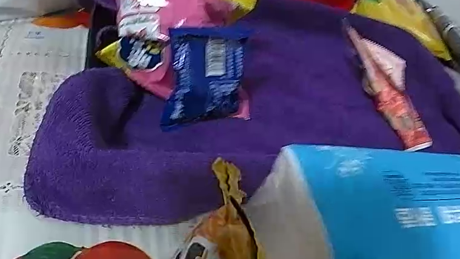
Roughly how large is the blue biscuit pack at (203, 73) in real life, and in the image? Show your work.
True size ≈ 5.5 cm
Endpoints: (202, 120), (206, 27)
Apparent size = √((206 - 202)² + (120 - 27)²) = 93 px
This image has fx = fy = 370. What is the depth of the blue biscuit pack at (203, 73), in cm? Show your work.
Depth = focal length × true size / apparent size = 370 × 5.5 / 93 = 21.9 cm
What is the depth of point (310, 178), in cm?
14.2
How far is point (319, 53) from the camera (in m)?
0.314
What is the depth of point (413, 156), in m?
0.161
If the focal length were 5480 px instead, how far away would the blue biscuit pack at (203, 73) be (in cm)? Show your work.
Depth = focal length × true size / apparent size = 5480 × 5.5 / 93 = 324.1 cm
